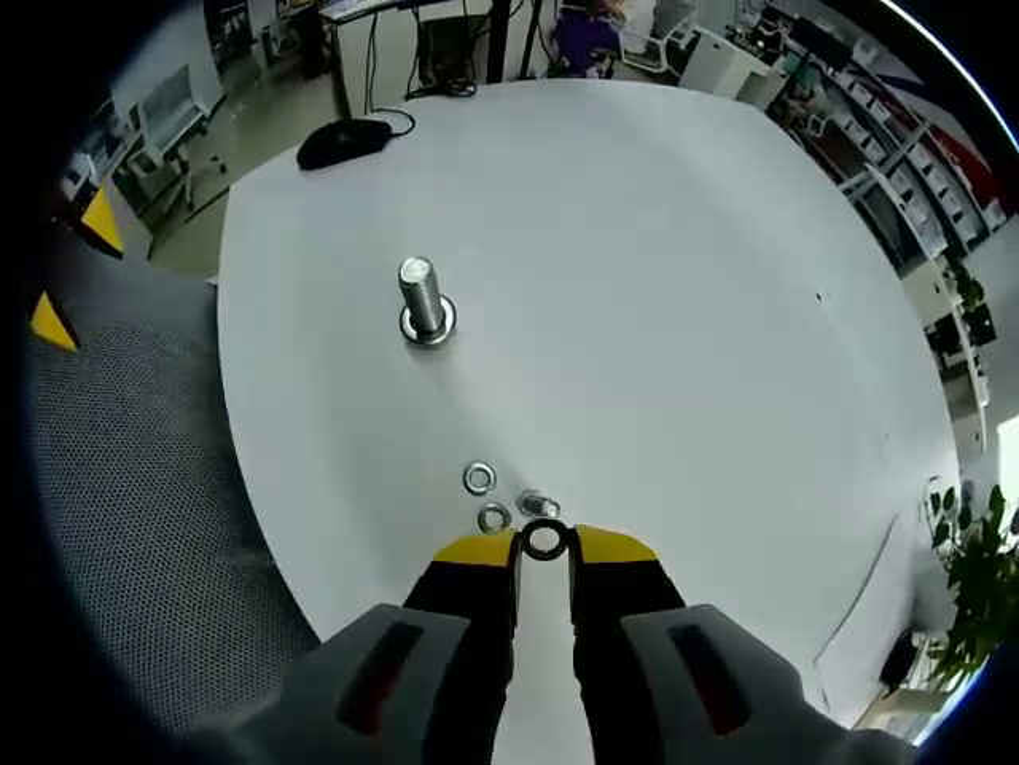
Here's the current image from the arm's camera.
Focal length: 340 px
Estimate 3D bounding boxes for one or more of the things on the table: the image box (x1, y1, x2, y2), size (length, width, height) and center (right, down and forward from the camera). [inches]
silver metal bolt: [398, 258, 455, 346], [1.3, 1.1, 2.6], [-2.0, -1.6, 7.3] in

